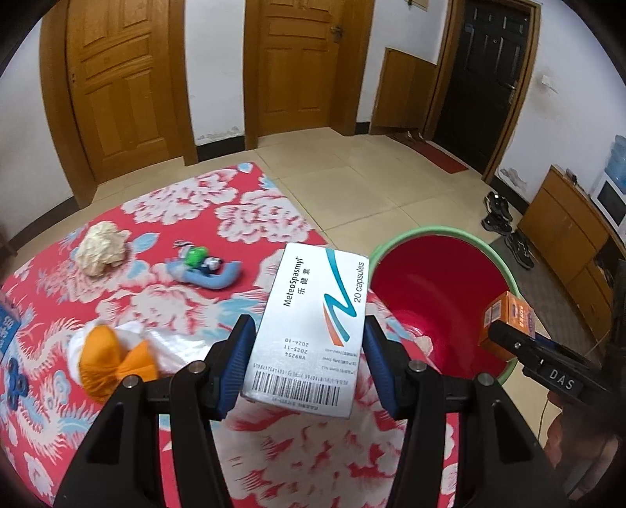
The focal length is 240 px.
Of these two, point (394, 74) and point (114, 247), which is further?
point (394, 74)

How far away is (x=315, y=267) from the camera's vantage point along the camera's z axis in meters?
0.129

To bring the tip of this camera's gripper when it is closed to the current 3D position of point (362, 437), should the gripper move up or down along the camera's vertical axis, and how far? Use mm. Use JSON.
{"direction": "down", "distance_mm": 92}

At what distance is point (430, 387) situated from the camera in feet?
0.207

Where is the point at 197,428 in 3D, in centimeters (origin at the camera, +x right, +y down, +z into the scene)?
(-3.0, 4.6, 4.8)

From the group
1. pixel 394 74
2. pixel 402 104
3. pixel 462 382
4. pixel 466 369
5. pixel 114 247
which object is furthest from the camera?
pixel 402 104

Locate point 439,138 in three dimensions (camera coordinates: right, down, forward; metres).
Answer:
(1.428, -1.331, 2.133)

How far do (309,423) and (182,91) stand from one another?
1.632 m

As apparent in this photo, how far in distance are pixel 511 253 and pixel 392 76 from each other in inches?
67.55

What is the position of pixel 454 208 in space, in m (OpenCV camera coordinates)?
(0.929, -0.324, 1.331)

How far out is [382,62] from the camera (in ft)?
4.763

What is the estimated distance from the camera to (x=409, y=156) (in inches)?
69.73

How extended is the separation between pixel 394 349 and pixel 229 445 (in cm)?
13.4

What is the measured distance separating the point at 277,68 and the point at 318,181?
1028 mm

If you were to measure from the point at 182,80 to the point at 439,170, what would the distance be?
198.1 centimetres

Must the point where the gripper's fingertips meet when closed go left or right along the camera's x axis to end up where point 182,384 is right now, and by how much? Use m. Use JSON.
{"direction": "left", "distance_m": 0.042}

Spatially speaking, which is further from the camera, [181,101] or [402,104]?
[402,104]

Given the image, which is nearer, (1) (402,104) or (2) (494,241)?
(2) (494,241)

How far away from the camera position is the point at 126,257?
0.222 m

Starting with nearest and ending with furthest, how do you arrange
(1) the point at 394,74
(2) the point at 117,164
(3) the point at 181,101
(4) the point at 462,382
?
(4) the point at 462,382 → (3) the point at 181,101 → (2) the point at 117,164 → (1) the point at 394,74

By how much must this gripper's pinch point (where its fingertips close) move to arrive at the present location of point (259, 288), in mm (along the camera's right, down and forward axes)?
(-45, -8, 81)

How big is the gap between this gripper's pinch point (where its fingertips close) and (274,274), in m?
0.101

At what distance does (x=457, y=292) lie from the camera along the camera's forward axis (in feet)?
1.194

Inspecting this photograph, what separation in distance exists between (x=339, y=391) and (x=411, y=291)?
1.241ft

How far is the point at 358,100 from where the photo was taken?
1.678 m

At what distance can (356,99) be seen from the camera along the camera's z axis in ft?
5.475

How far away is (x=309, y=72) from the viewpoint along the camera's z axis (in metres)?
1.521
